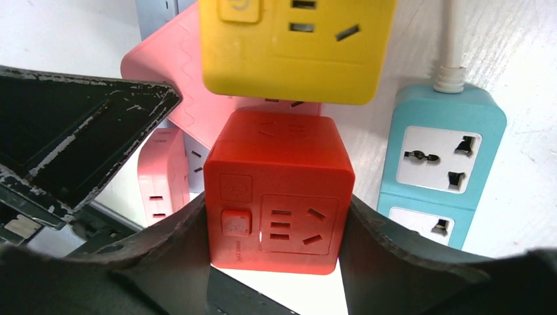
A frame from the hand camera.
### What's the camera's distance to the spot at (81, 185)?
The photo places the spot at (81, 185) at a depth of 12.3 cm.

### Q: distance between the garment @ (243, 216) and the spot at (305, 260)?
I can't tell, because I don't see any garment.

### Point to a red cube plug, then give the depth in centimetres.
(279, 164), 10.6 cm

### how far the spot at (349, 138) from the spot at (6, 67)
The distance separating the spot at (349, 138) and the spot at (6, 67) is roughly 17.0 cm.

